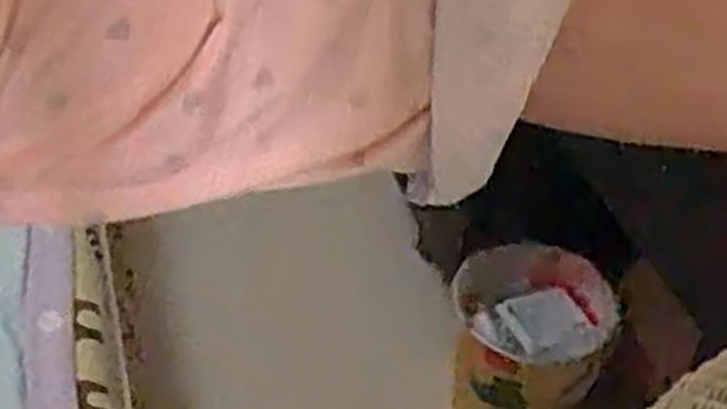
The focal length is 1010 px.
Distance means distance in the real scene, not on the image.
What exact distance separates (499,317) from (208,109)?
1.216 m

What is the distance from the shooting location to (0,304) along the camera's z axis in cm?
109.1

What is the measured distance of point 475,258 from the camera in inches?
60.85

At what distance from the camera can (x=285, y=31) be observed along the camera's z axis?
270 mm

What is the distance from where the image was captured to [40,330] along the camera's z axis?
1.028 metres

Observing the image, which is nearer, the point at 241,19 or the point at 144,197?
the point at 241,19

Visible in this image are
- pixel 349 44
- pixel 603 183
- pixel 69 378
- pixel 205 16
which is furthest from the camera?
pixel 603 183

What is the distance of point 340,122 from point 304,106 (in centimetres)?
1.4

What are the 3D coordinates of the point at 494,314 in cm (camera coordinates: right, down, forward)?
(18.3, 15.4, 145.0)

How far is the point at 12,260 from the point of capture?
1.107m

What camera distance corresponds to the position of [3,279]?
1104 mm

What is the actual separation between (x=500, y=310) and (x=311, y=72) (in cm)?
118.9

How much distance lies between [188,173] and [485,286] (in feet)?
4.075

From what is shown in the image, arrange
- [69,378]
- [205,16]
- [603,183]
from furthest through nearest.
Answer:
[603,183], [69,378], [205,16]

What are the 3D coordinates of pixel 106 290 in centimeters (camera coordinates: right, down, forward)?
(-31.5, 10.6, 122.3)

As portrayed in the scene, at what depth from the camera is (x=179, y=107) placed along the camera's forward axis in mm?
262

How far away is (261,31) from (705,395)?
182mm

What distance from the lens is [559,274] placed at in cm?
148.8

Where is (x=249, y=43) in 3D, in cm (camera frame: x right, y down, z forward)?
(-3.0, -4.2, 26.3)

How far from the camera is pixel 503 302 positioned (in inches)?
57.20

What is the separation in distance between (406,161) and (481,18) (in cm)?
6.9

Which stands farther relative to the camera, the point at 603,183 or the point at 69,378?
the point at 603,183
